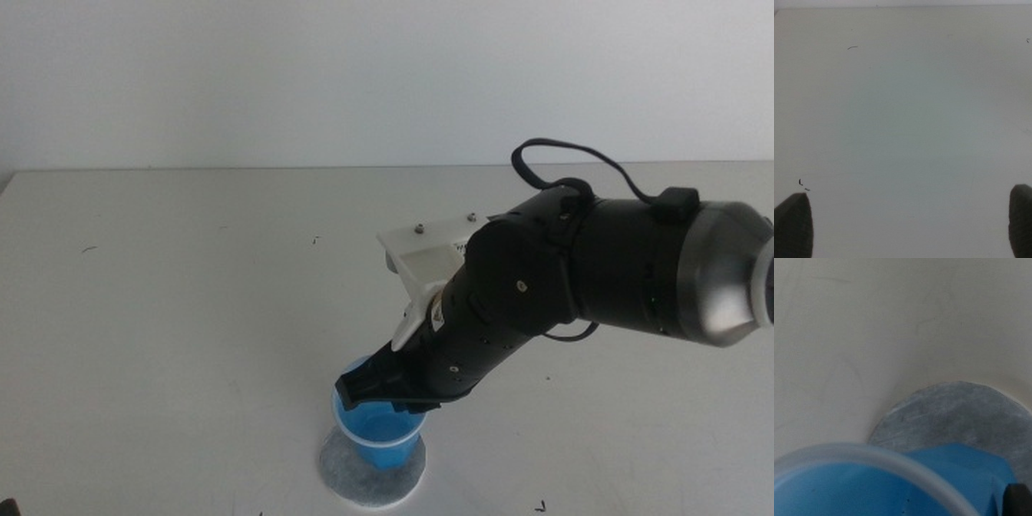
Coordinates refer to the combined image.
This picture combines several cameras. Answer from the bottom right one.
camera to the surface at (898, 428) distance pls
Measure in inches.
7.7 inches
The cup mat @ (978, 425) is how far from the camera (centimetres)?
18.3 centimetres
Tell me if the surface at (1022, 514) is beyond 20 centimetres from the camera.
No
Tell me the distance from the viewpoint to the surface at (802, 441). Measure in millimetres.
207 millimetres
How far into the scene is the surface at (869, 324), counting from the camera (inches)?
7.7 inches
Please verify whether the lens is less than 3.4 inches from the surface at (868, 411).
No
